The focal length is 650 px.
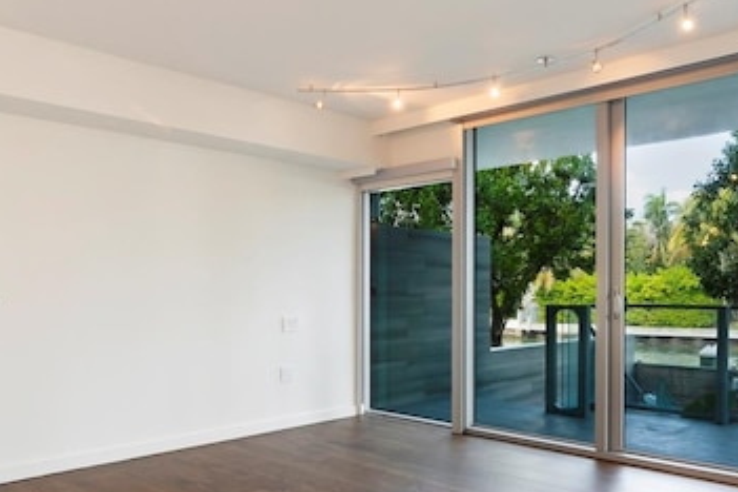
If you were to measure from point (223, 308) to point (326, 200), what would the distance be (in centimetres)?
144

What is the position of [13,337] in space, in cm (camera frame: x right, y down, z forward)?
(-224, 59, 416)

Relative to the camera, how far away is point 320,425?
5573 mm

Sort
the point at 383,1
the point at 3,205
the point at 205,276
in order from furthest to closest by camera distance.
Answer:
the point at 205,276
the point at 3,205
the point at 383,1

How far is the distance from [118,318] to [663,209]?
150 inches

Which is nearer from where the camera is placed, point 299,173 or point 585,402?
point 585,402

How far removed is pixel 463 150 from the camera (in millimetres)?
5397

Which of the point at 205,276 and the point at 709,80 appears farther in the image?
the point at 205,276

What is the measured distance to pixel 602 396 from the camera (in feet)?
14.3

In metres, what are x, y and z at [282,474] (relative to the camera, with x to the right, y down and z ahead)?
(-0.55, 1.49, 4.11)

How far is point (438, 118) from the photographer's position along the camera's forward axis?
5.37 metres

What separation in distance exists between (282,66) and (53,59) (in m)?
1.38

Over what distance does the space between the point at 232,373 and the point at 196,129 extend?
75.1 inches

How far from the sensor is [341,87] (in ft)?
16.2

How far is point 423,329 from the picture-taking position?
19.2 feet

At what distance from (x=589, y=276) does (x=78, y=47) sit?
368 cm

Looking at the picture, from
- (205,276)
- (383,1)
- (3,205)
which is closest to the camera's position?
(383,1)

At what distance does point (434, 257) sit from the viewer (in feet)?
19.0

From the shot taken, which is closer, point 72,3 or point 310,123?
point 72,3

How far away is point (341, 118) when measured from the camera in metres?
5.67

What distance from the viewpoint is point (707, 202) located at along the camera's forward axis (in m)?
4.08

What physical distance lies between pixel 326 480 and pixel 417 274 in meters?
2.44

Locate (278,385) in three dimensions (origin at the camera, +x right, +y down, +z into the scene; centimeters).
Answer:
(-77, 121, 550)
